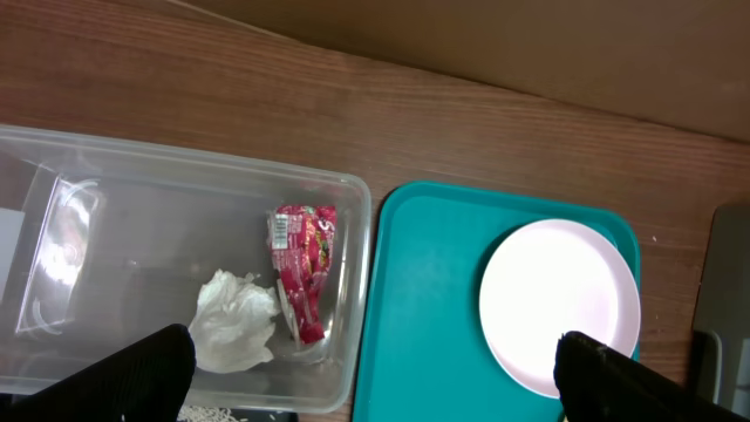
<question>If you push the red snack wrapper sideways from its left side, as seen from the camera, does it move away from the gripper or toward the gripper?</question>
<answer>toward the gripper</answer>
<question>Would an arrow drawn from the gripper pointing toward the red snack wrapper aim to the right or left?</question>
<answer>left</answer>
